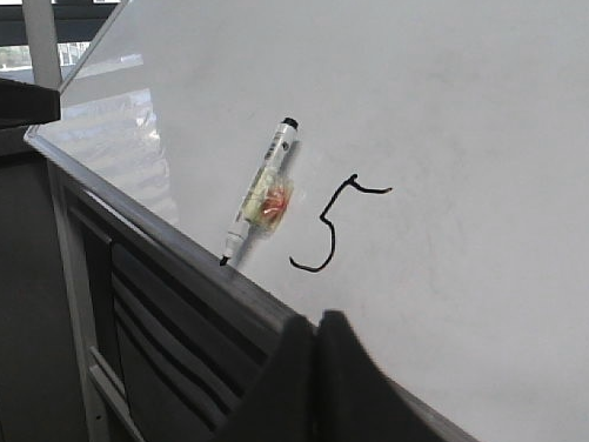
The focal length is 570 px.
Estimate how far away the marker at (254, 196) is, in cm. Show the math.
True size ≈ 13.5 cm
Endpoints: (221, 265), (293, 119)
Size in pixels = √((293 - 221)² + (265 - 119)²) = 163 px
Distance from the camera = focal length × true size / size in pixels = 570 × 13.5 / 163 = 47.2 cm
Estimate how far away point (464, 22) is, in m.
0.43
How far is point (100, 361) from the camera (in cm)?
102.7
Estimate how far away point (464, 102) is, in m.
0.40
